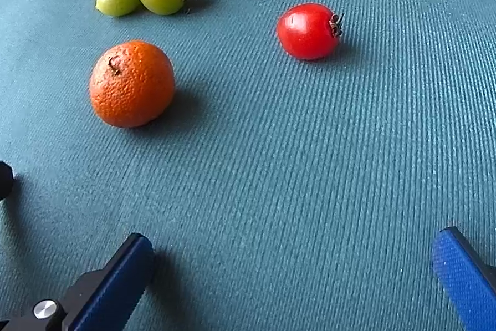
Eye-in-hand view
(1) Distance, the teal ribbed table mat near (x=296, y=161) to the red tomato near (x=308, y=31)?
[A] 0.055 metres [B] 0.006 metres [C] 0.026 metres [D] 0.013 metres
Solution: [A]
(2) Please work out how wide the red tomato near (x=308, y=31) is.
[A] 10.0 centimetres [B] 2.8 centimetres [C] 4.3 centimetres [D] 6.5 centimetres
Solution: [B]
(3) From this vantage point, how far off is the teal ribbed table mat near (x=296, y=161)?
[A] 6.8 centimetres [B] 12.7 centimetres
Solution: [B]
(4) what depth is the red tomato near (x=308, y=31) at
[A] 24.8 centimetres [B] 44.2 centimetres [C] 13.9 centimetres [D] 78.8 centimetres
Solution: [C]
